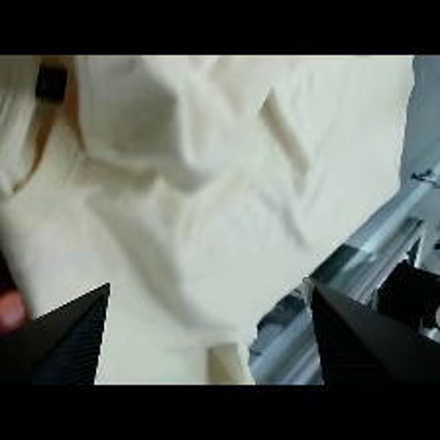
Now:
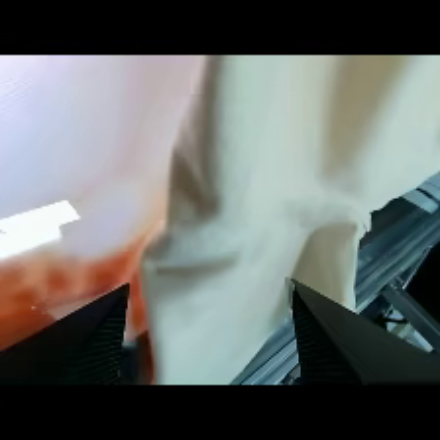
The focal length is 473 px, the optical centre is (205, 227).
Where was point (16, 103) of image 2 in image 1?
out of view
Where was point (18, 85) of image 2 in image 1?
out of view
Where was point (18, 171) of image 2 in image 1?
out of view
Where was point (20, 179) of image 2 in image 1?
out of view
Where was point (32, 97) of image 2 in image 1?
out of view
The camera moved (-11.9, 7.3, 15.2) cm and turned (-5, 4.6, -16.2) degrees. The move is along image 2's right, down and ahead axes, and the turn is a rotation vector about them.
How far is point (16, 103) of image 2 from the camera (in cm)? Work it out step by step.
Match in image 1: out of view, so can't triangulate
Estimated depth ≈ 11.2 cm
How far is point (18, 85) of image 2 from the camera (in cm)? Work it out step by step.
Match in image 1: out of view, so can't triangulate
Estimated depth ≈ 11.0 cm
